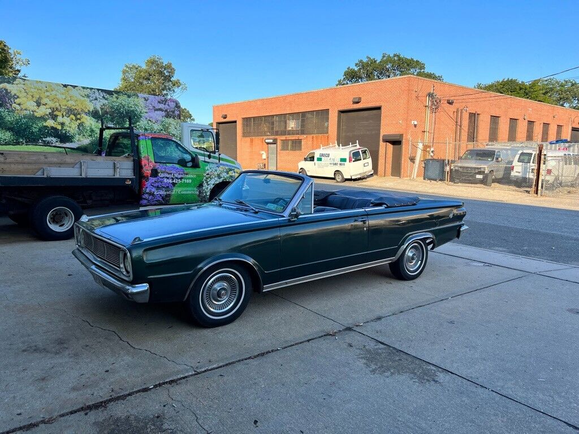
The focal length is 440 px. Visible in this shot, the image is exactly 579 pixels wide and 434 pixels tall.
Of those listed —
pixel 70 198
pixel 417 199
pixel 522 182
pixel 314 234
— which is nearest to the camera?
pixel 314 234

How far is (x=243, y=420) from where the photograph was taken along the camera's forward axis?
106 inches

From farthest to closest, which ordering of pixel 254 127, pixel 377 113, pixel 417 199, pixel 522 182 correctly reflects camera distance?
pixel 254 127, pixel 377 113, pixel 522 182, pixel 417 199

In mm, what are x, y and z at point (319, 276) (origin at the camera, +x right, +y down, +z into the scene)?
(325, 646, 4793)

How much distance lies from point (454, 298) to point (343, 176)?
21.9 metres

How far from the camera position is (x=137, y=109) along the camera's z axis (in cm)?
1290

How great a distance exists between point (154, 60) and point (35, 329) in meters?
52.6

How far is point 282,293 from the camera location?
519 cm

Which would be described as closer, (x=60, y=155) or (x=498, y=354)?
(x=498, y=354)

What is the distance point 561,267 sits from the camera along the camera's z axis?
22.2 ft

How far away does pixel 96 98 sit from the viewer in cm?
1236

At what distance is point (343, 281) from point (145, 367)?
3017 millimetres

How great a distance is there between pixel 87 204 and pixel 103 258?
5.11 meters

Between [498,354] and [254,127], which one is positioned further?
[254,127]

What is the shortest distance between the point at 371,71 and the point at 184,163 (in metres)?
57.5

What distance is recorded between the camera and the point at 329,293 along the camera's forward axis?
5234mm

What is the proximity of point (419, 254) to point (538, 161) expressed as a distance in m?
16.3

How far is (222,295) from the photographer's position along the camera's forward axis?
4094 millimetres

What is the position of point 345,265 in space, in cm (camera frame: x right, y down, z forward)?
(64, 56, 500)

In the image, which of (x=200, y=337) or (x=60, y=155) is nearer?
(x=200, y=337)

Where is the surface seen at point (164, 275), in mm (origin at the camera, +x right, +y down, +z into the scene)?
(-1053, 492, 3684)

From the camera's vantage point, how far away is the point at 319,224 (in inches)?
185

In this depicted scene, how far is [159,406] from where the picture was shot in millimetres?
2824
